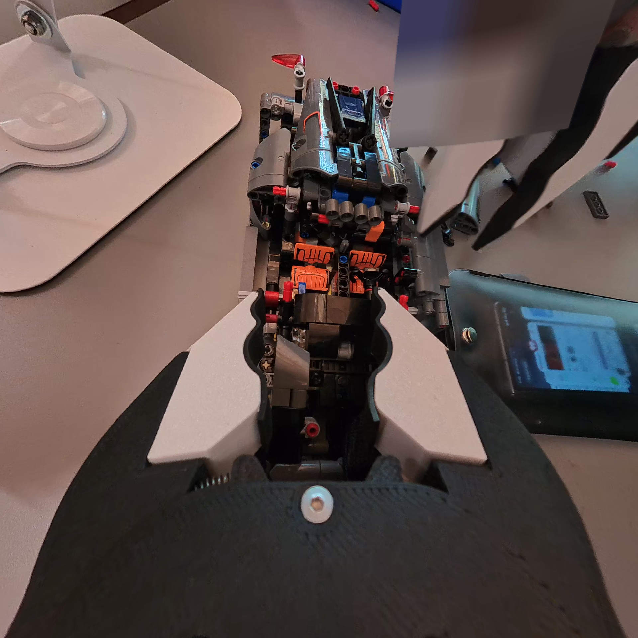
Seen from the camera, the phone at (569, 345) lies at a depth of 0.19 metres.
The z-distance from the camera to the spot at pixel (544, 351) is 0.19 metres.
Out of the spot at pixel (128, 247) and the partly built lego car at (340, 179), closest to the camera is the partly built lego car at (340, 179).
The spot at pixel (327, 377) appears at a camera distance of 0.14 metres.
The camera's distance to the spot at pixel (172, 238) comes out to 0.18 metres.
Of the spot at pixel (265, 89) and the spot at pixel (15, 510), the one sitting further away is the spot at pixel (265, 89).
